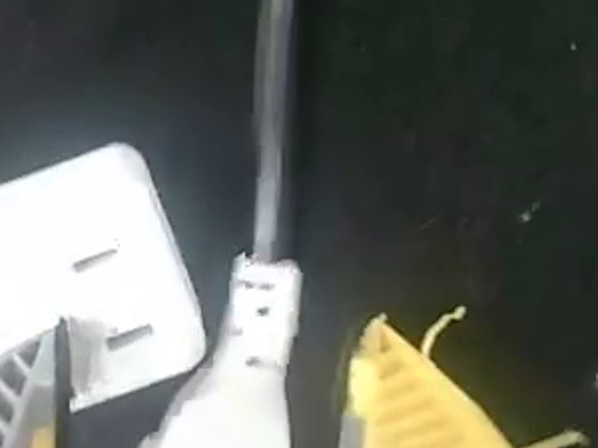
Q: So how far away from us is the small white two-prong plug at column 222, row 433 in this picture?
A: Roughly 13.8 cm.
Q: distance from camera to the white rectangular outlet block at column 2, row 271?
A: Roughly 12.6 cm.
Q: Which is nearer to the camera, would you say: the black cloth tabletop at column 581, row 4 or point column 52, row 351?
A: Point column 52, row 351.
